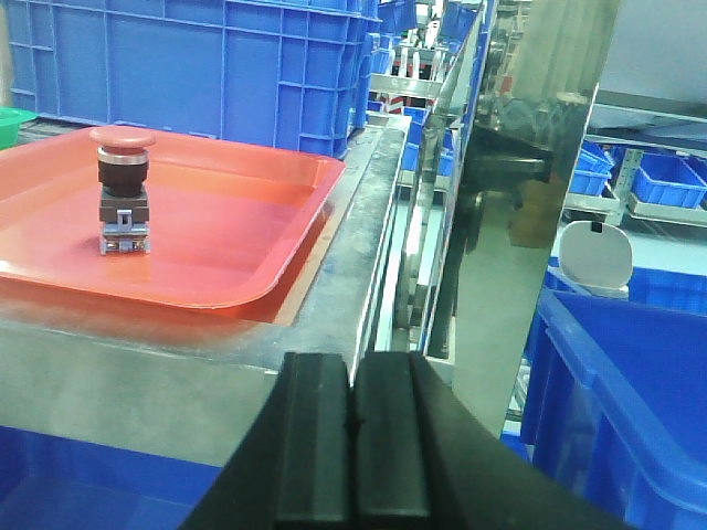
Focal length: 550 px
In camera coordinates, the spot at pixel (369,131) has a depth of seventy-six centimetres.
The vector from the red tray near (242,242) to the spot at pixel (177,267) has a length of seven centimetres.
Looking through the camera, the red tray near (242,242) is about forty centimetres away.
Relative to the camera, the spot at pixel (2,318) sits at a depth of twenty-five centimetres.
